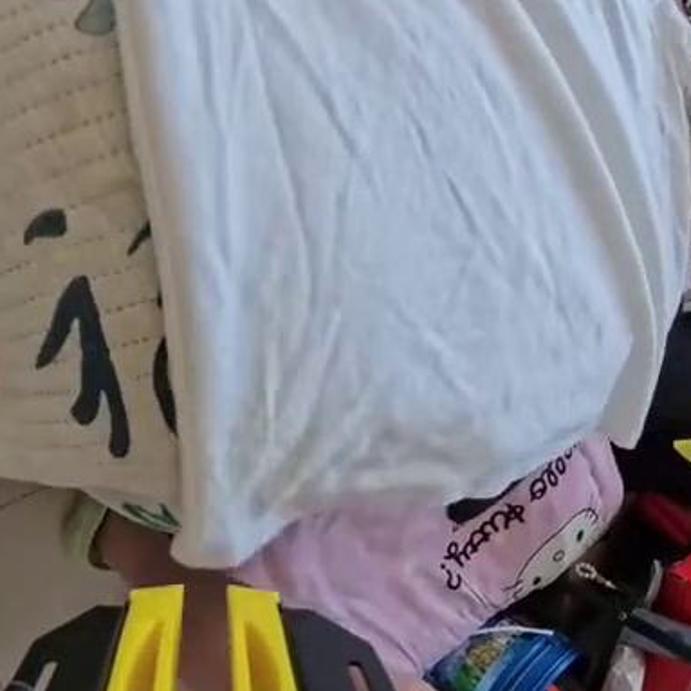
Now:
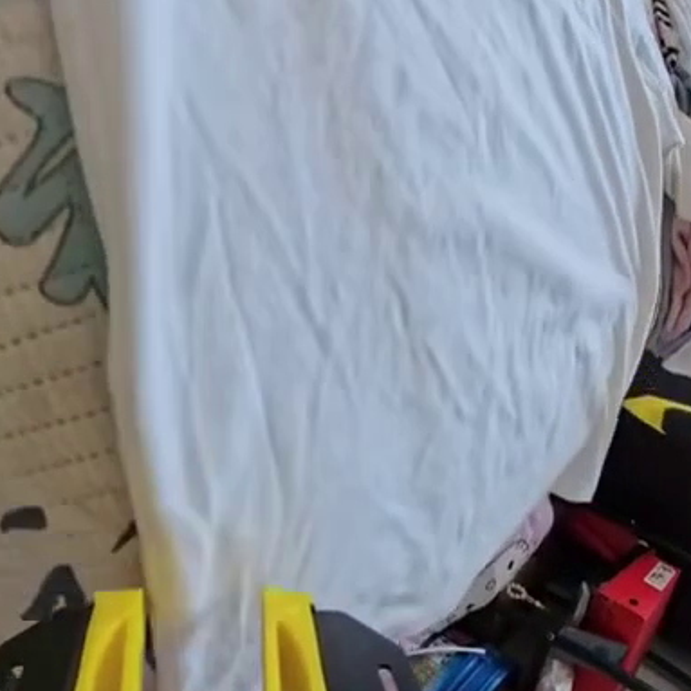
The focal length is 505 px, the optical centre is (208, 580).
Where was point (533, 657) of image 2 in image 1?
[604, 643]
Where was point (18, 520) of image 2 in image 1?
[40, 229]
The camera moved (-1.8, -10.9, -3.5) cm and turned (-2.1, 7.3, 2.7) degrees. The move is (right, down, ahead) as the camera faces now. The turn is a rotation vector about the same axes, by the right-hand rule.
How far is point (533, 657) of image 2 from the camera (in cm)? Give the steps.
In image 1: (604, 643)
Lens distortion: too large to triangulate
Depth: about 93.1 cm
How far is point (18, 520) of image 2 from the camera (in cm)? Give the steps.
In image 1: (40, 229)
Lens distortion: too large to triangulate
Depth: about 17.4 cm
